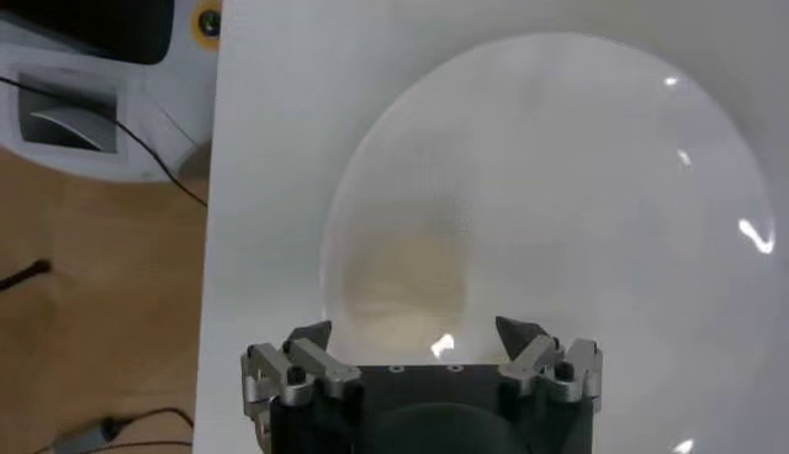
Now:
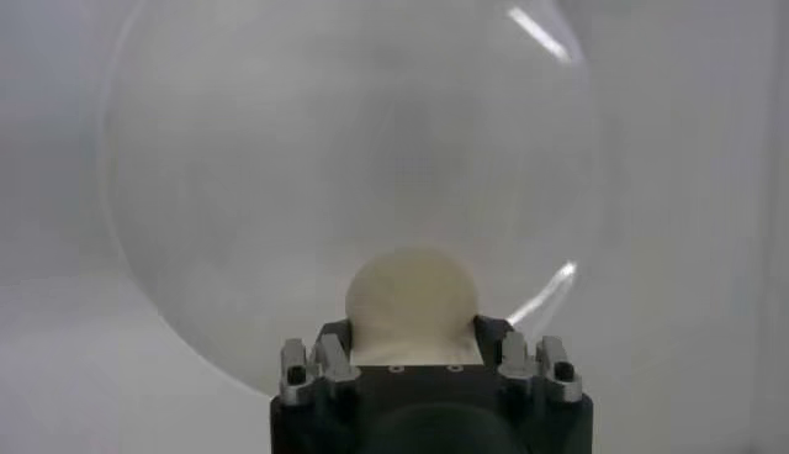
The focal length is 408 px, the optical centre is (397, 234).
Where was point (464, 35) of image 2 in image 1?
[643, 163]
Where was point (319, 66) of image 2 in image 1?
[507, 181]
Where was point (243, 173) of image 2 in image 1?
[426, 269]
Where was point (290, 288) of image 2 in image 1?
hidden
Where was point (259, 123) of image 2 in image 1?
[446, 227]
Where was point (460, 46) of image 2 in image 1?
[638, 172]
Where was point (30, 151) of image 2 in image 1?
[260, 232]
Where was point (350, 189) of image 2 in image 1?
[516, 293]
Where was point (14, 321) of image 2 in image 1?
[223, 371]
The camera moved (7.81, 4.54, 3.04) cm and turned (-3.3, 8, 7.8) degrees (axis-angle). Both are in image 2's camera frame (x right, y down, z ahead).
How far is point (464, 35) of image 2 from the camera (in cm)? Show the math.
Same point in image 1: (643, 163)
Lens distortion: small
Without the rotation = (643, 163) rotated by (3.3, -8, -7.8) degrees = (561, 117)
Disparity in x = 561 − 464 = 97 px
Pixels from centre = 561 − 397 = 164 px
Depth = (focal length × move right − pixels from centre × move ahead) / disparity = (408 × 7.81 − 164 × 3.04) / 97 = (3186.48 − 498.56) / 97 = 2687.92 / 97 = 27.7 cm
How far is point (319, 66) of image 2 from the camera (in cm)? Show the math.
Same point in image 1: (507, 181)
Lens distortion: small
Without the rotation = (507, 181) rotated by (3.3, -8, -7.8) degrees = (439, 148)
Disparity in x = 439 − 319 = 120 px
Pixels from centre = 439 − 397 = 42 px
Depth = (focal length × move right − pixels from centre × move ahead) / disparity = (408 × 7.81 − 42 × 3.04) / 120 = (3186.48 − 127.68) / 120 = 3058.8 / 120 = 25.5 cm
